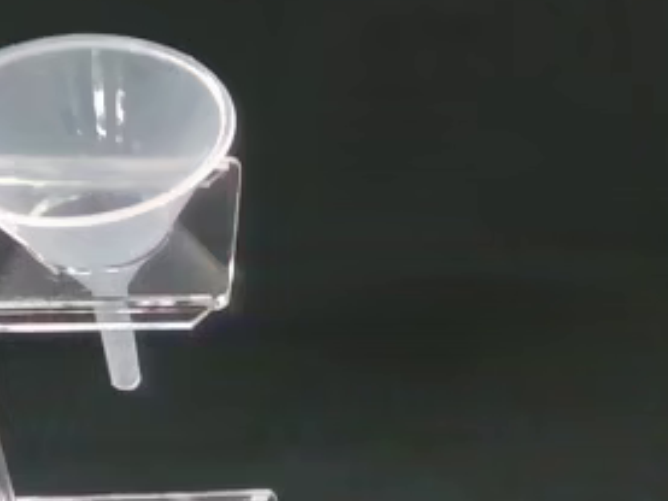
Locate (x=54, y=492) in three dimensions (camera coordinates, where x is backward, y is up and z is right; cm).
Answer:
(-63.3, -10.3, -11.7)

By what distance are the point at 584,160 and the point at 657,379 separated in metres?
0.17

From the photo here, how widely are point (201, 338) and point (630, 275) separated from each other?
215 millimetres

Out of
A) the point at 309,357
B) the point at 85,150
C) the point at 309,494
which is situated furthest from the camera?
the point at 309,357

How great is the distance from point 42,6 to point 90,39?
1.568ft

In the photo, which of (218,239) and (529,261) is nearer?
(218,239)

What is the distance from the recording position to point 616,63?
0.88 m

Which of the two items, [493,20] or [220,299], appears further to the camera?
[493,20]

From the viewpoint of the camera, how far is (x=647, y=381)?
2.201 feet

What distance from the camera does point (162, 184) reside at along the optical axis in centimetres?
46.8

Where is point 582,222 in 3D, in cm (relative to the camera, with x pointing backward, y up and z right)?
(-76.4, 1.5, 13.0)

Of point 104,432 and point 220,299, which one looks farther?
point 104,432

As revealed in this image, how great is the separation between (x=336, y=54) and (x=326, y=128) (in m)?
0.08

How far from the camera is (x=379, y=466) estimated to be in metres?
0.64

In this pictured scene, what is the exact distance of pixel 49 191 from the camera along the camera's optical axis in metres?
0.47

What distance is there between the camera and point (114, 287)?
1.485 feet

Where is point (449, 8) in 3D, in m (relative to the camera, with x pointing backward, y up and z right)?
(-0.935, 0.152, 0.073)

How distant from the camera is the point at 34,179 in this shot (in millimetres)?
468

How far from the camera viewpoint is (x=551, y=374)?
67.6cm

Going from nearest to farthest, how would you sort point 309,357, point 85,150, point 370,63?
point 85,150
point 309,357
point 370,63

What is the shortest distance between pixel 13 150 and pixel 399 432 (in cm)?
24.5

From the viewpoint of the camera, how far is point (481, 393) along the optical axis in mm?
668

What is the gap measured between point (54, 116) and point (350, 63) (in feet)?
1.38
